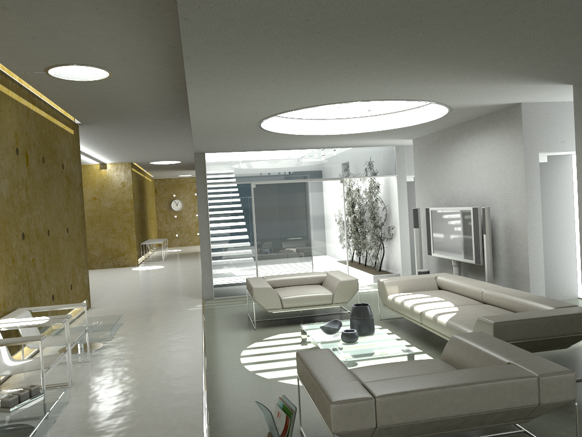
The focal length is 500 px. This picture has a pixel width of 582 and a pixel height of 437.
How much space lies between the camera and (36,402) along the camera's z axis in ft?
12.1

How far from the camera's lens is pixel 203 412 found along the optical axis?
408 cm

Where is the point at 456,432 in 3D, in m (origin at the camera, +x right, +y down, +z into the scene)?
(0.98, 1.27, 2.99)

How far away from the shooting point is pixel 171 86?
6677mm

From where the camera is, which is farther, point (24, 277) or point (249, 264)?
point (249, 264)

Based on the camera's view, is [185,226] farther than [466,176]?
Yes

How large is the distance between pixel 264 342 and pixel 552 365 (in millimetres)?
3639

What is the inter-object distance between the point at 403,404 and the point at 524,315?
2.10 meters

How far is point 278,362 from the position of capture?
527 centimetres

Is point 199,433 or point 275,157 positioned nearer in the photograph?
point 199,433

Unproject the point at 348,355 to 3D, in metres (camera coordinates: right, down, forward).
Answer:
(0.54, 1.28, 4.72)

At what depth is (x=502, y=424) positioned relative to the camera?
304 centimetres

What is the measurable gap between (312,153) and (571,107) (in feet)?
15.2

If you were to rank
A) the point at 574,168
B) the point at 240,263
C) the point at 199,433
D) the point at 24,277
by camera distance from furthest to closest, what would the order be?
1. the point at 240,263
2. the point at 574,168
3. the point at 24,277
4. the point at 199,433

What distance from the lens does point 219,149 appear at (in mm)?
8999

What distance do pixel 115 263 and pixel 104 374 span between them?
1127 cm

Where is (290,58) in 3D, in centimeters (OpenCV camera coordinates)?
(0, -117, 368)

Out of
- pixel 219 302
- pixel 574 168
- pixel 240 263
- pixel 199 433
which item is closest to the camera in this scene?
pixel 199 433

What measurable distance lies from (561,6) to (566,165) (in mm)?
3905

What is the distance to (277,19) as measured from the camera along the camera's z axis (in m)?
2.90

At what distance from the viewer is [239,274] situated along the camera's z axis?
31.0ft

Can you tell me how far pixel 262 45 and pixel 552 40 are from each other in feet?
6.82

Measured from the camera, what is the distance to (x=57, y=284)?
284 inches
